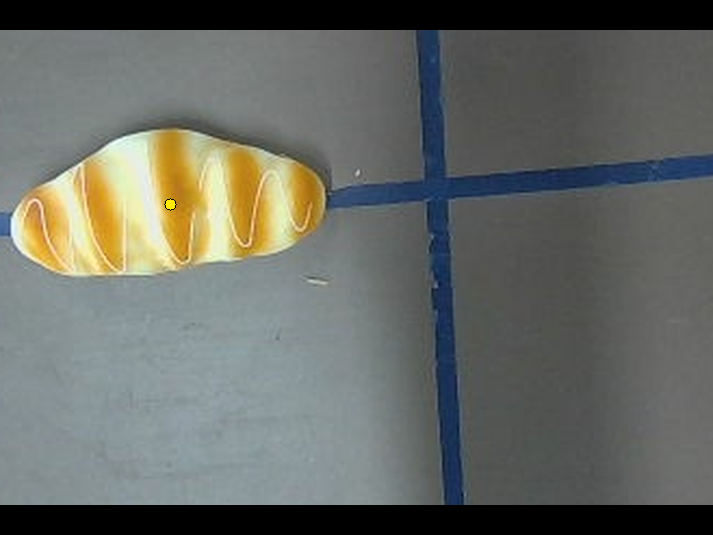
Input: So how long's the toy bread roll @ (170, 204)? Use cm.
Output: 13.5cm.
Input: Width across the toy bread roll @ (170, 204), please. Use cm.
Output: 5.9cm.
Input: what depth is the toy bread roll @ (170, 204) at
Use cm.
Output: 42.8cm.
